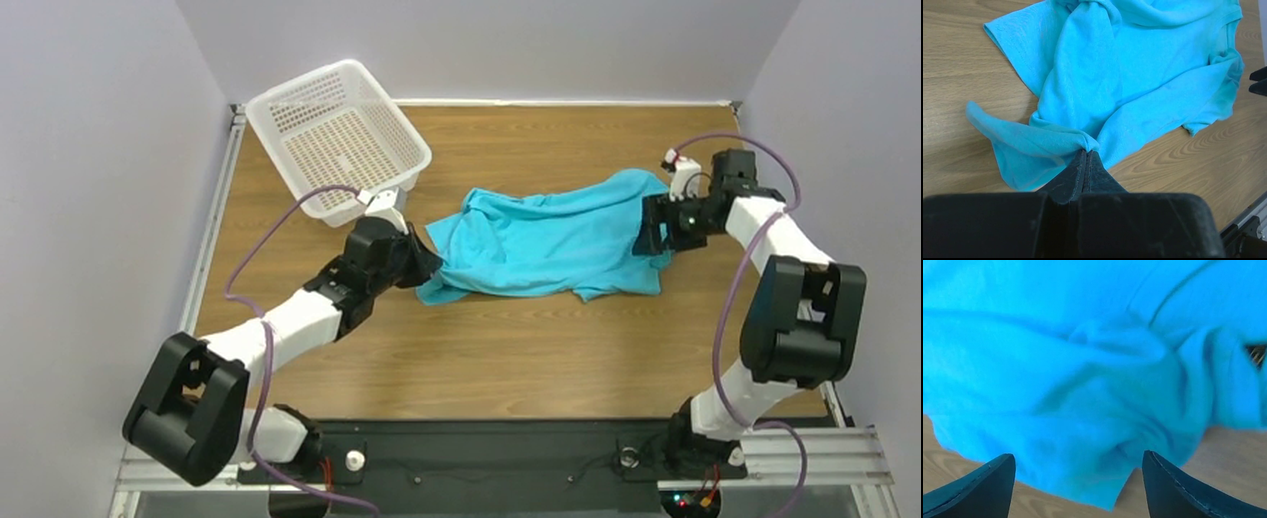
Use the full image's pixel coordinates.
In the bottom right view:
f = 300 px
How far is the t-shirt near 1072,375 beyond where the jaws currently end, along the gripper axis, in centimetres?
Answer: Approximately 5.7 centimetres
